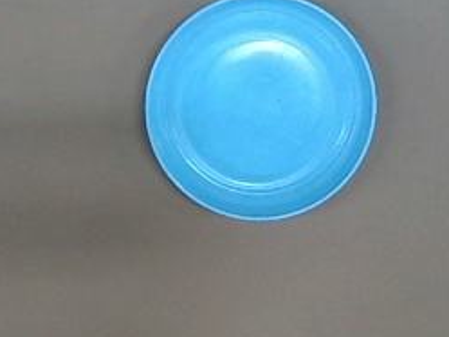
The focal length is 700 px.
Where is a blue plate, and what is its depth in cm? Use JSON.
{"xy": [262, 91], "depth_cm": 61.8}
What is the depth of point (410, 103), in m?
0.618
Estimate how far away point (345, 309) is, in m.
0.656
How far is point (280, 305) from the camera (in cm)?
65.8
